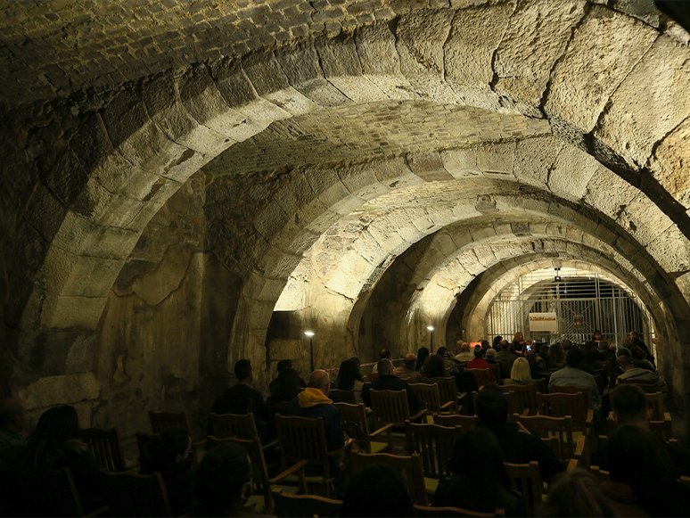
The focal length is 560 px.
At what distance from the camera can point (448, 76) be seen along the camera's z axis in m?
2.89

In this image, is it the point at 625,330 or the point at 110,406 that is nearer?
the point at 110,406

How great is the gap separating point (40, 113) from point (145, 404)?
2669 millimetres

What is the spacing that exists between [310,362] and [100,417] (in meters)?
3.29

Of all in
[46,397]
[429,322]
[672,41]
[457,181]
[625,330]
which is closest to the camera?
[672,41]

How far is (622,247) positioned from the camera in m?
6.60

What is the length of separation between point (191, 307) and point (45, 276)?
1.95 metres

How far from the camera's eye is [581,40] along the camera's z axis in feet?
8.11

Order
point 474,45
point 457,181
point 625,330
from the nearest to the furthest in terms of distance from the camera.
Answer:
point 474,45
point 457,181
point 625,330

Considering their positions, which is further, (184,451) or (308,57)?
(308,57)

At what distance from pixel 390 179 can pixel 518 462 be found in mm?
3497

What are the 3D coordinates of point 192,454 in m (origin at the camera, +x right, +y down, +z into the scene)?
(-0.89, 1.14, 3.30)

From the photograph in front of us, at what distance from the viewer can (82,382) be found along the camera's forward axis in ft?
14.1

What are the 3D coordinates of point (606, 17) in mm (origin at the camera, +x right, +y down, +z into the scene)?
(1112, -1027, 2396)

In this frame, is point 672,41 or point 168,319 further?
point 168,319

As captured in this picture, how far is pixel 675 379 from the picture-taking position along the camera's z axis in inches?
291

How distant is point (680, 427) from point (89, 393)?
236 inches

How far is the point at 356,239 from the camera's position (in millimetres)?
7688

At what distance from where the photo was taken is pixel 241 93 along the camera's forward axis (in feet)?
11.0

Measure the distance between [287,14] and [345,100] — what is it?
693 millimetres

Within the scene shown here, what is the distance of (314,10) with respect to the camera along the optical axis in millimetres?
2875

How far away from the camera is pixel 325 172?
5574 mm

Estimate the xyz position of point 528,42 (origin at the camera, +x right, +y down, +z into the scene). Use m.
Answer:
(0.85, -1.00, 2.60)
